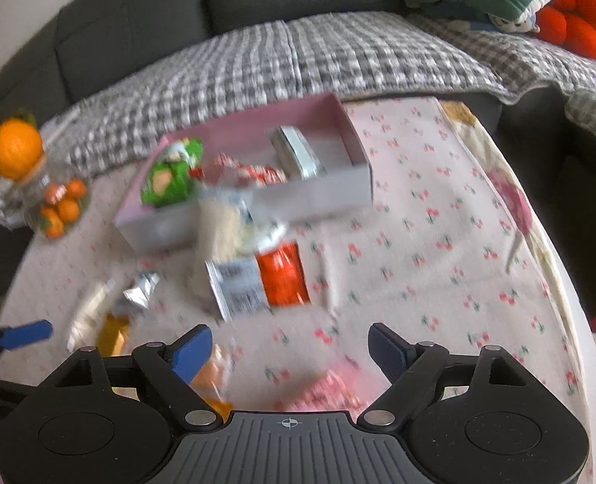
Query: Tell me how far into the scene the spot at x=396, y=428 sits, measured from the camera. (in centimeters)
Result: Roughly 5.2 cm.
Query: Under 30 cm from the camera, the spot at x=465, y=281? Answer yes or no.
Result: yes
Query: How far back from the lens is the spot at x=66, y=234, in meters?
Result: 0.403 m.
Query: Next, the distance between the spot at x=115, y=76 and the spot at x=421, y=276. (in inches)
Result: approx 40.8 in
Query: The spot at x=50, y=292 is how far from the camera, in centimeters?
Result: 32.9 cm.
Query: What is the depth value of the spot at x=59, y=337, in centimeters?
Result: 27.6 cm from the camera.
